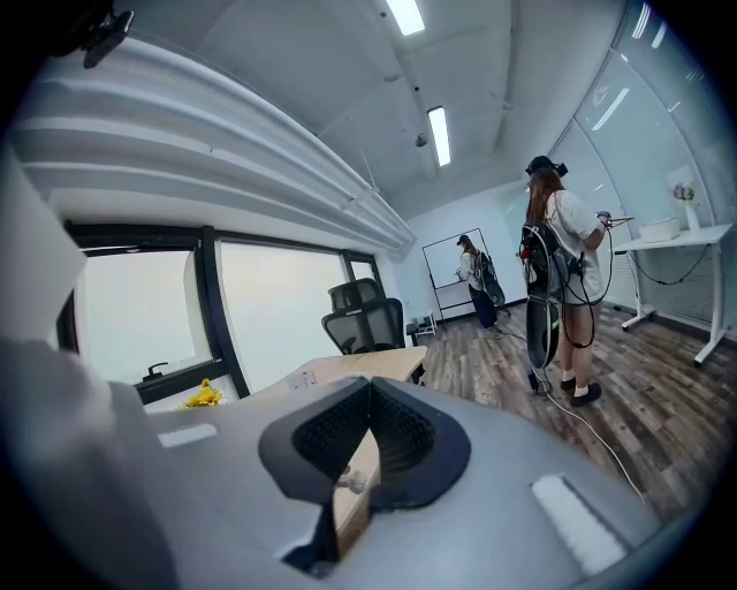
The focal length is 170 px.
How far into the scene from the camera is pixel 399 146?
87.61 inches

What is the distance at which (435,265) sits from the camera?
3199 millimetres

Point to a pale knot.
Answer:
(342, 483)

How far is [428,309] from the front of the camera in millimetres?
3405

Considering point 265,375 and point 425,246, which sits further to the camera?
point 425,246

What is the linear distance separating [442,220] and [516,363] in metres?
2.821

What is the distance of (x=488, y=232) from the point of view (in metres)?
2.858

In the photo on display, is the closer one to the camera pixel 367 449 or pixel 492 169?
pixel 367 449

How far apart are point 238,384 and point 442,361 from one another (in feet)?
6.639

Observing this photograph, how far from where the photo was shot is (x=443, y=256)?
10.246 feet

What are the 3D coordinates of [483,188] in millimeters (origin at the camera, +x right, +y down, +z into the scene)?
(2230, -2060, 2805)

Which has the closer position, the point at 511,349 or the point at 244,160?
the point at 244,160

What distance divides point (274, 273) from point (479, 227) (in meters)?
3.471

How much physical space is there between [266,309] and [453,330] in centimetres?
287.7

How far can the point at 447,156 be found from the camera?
2.080 meters

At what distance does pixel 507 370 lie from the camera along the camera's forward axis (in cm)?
128.0

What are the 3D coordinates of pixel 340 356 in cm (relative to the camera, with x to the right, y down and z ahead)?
(-18.9, 39.9, 102.4)

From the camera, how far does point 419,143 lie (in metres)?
1.907
